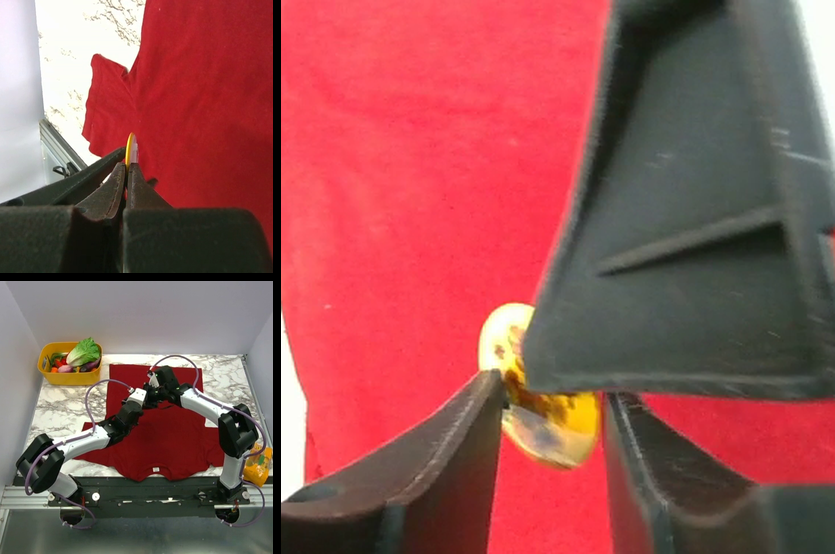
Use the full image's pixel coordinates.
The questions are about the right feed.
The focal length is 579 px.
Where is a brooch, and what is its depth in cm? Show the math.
Position in the image: (545, 424)
Edge pixels: (485, 322), (583, 462)
Size in the image = sqrt((583 - 485)^2 + (462 - 322)^2) = 171 px
Real size ≈ 4.4 cm
Depth = focal length * real size / size in the image = 579 * 4.4 / 171 = 14.9 cm
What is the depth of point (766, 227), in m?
0.079
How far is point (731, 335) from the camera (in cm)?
9.1
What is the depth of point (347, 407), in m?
0.269
